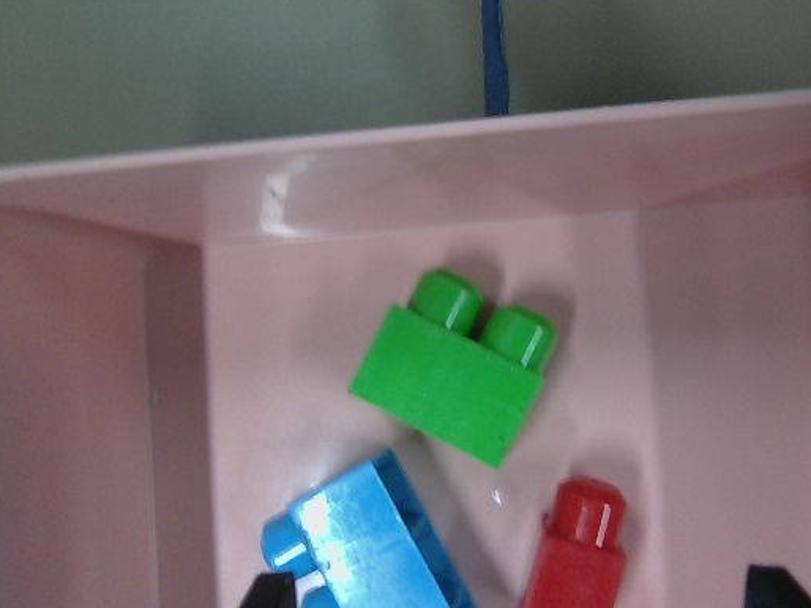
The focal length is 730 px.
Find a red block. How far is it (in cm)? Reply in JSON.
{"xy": [570, 599], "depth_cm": 26.2}
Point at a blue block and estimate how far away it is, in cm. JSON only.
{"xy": [393, 597], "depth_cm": 26.6}
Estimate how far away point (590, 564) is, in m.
0.262
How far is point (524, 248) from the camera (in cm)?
30.1
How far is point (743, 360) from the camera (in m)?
0.290
